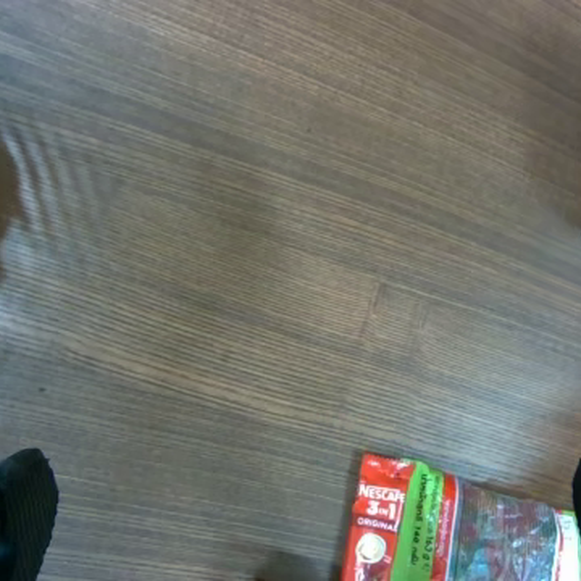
Quick one: fingertip distance to the snack bag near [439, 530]? [meters]
=> 0.269 metres.
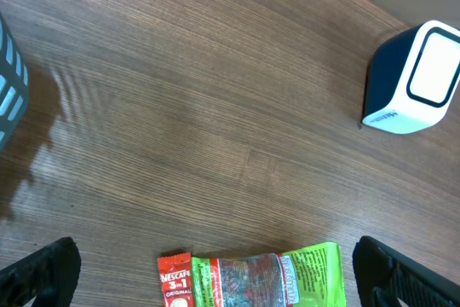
Quick one: fingertip distance to the snack bag near [294, 278]? [meters]
=> 0.228 metres.
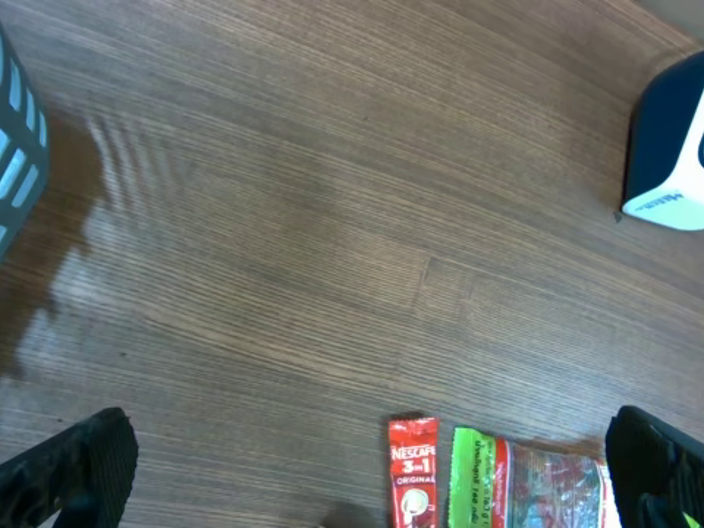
Quick one: fingertip distance to the packet near [412, 433]? [meters]
=> 0.234 metres.
